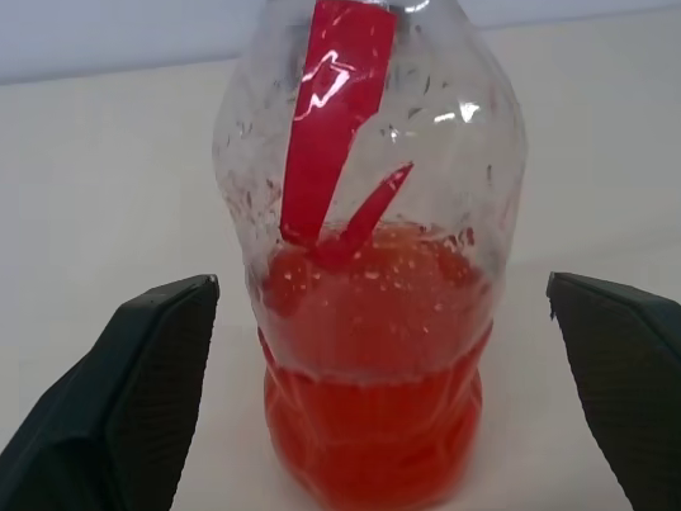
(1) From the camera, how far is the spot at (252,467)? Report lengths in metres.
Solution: Approx. 0.151 m.
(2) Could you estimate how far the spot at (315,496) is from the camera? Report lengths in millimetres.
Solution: Approx. 143 mm.
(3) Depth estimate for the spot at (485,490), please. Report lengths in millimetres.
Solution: Approx. 149 mm.
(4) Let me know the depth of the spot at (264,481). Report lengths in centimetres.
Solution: Approx. 15.0 cm.
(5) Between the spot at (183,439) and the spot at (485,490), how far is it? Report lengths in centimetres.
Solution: Approx. 10.5 cm.
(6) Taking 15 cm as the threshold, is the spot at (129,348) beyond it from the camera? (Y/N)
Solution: N.
